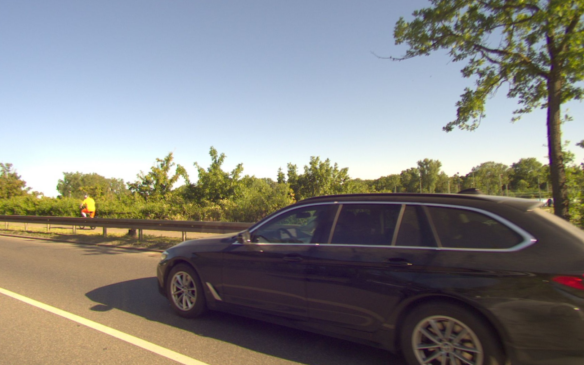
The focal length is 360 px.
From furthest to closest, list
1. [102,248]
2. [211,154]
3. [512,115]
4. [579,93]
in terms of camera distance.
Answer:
[211,154] → [102,248] → [512,115] → [579,93]

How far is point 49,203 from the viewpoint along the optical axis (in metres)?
22.8

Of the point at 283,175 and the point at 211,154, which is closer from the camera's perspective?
the point at 283,175

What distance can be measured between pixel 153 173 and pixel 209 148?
3433 millimetres

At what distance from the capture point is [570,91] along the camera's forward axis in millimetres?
6655

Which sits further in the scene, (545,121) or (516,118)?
(516,118)

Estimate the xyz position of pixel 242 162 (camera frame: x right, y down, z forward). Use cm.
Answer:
(-241, -93, 1718)

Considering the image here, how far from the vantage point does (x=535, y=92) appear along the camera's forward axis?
301 inches

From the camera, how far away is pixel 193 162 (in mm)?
19027

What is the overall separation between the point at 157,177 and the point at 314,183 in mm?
9277

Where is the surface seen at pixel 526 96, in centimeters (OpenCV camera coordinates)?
(481, -172, 783)

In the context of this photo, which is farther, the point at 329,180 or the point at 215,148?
the point at 215,148

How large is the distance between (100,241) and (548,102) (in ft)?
41.0

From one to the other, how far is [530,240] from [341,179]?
15614 millimetres

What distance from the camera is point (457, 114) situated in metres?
8.87

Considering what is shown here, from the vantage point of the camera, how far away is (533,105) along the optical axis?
773 cm

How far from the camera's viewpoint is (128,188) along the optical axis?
21.3 metres

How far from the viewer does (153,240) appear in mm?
10572

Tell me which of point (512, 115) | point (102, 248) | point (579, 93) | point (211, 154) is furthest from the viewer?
point (211, 154)

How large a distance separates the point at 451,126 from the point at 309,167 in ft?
32.1

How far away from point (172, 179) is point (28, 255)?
38.4ft

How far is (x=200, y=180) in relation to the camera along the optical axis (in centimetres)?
1813

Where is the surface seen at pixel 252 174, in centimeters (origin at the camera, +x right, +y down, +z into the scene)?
(-190, -34, 1673)
